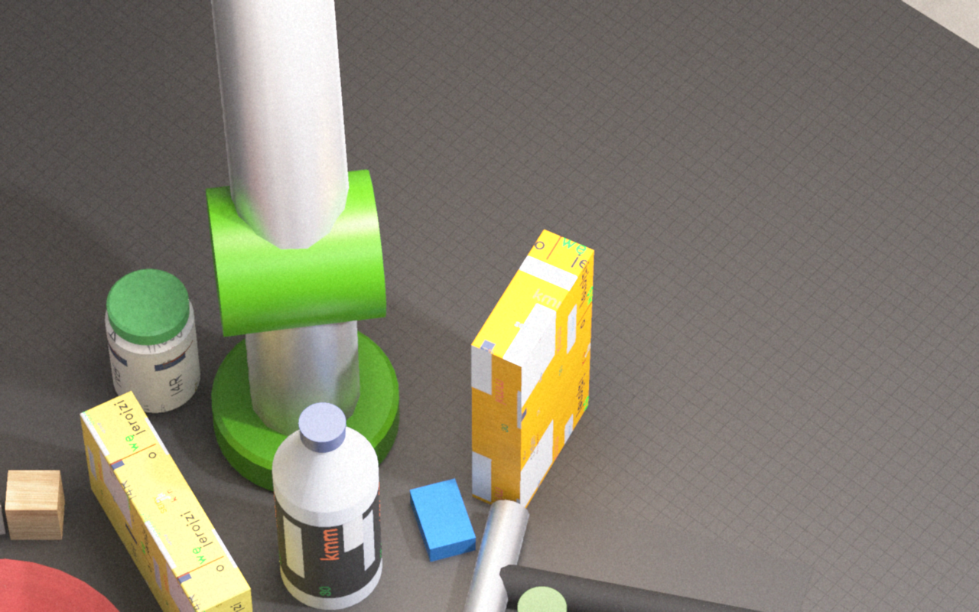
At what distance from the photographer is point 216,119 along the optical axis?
292.2 centimetres

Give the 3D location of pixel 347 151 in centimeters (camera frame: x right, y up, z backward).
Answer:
(-10.3, 11.2, -290.5)

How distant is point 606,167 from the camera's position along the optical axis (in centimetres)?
289.7

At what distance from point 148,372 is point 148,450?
0.097m

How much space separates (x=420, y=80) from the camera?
2.943 metres

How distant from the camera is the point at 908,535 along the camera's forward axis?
2718 millimetres

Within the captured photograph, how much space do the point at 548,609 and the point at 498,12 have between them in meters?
0.659

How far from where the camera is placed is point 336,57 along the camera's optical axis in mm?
2512

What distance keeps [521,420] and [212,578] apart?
22.7cm

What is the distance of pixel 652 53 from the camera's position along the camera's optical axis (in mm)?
2958

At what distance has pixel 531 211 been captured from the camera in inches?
113.18

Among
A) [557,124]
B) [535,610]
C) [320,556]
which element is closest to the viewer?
[535,610]

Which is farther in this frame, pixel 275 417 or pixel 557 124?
pixel 557 124

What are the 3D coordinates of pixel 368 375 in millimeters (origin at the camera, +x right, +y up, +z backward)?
(-83, -48, -2750)

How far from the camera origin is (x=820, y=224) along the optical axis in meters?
2.868

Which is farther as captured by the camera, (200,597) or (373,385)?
(373,385)

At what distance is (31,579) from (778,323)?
0.556m

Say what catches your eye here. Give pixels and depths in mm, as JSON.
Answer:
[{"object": "block", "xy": [442, 520], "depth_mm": 2705}]
